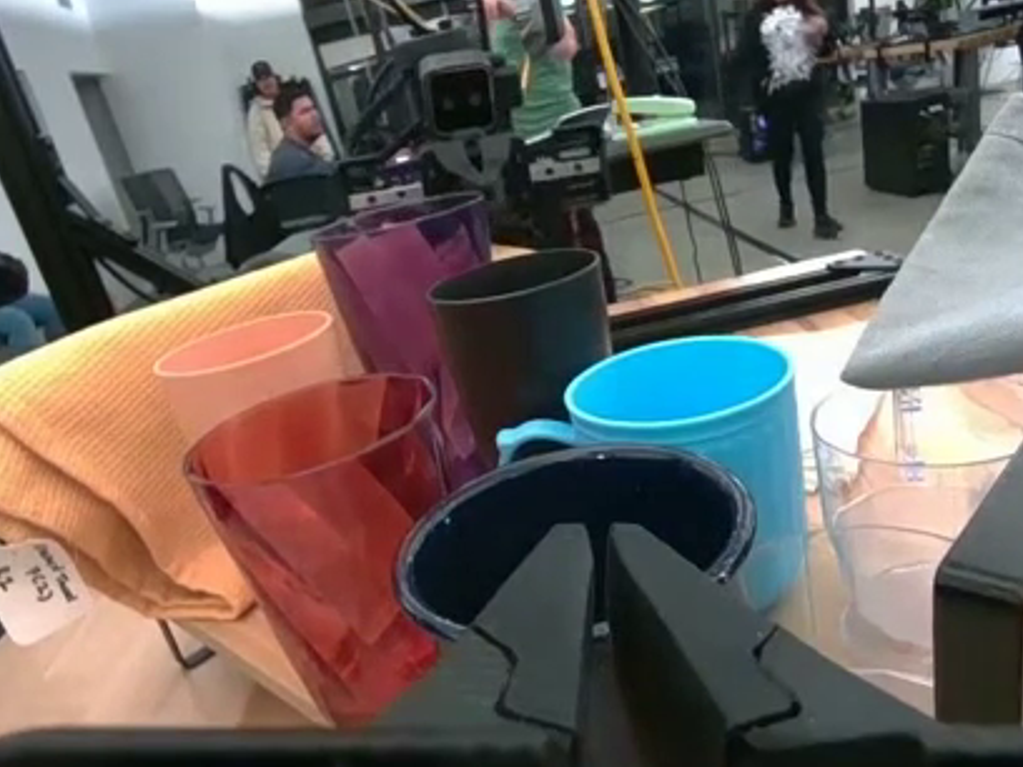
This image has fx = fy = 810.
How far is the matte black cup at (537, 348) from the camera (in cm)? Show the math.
True size ≈ 7.1 cm
Edge pixels: (455, 375), (607, 325)
Apparent size = sqrt((607 - 455)^2 + (375 - 325)^2) = 160 px
Distance = focal length * true size / apparent size = 810 * 7.1 / 160 = 35.9 cm
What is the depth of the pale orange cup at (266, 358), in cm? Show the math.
True size ≈ 7.2 cm
Edge pixels: (169, 402), (333, 329)
Apparent size = sqrt((333 - 169)^2 + (402 - 329)^2) = 180 px
Distance = focal length * true size / apparent size = 810 * 7.2 / 180 = 32.4 cm
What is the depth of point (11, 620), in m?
0.350
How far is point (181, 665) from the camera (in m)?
0.445
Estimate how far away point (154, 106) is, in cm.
483.9
